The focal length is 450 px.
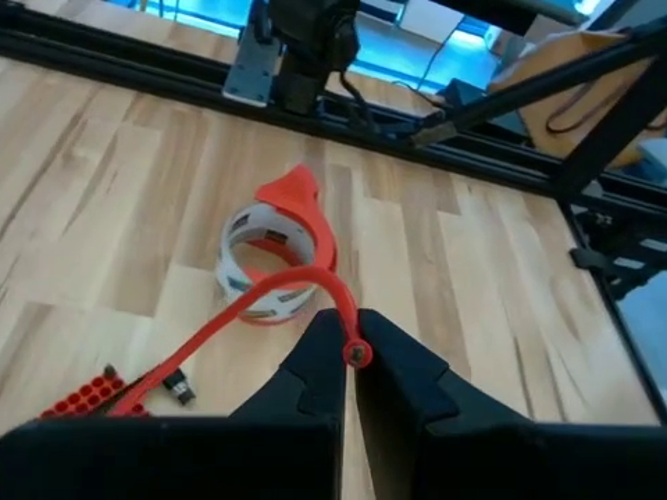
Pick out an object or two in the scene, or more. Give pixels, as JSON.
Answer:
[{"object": "red cord", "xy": [336, 299]}]

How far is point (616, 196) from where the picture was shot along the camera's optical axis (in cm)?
62.5

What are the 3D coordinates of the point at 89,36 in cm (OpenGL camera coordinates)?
(-27.5, 24.0, -48.3)

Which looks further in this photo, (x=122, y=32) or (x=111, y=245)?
(x=122, y=32)

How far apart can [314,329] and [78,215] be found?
34.0 cm

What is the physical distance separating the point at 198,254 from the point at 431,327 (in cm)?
21.3

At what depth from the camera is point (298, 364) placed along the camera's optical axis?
73 mm

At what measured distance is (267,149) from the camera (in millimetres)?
490

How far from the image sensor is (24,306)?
0.295 m

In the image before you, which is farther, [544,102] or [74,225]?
[544,102]

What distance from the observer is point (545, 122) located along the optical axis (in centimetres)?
121.1

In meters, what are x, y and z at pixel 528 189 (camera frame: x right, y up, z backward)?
(0.249, 0.078, -0.599)

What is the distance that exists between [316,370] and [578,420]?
404 millimetres

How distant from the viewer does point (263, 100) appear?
0.501 m

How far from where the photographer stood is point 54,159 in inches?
15.14

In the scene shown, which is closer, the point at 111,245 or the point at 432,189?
the point at 111,245

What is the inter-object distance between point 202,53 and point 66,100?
0.598ft

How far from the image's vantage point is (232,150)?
18.48 inches
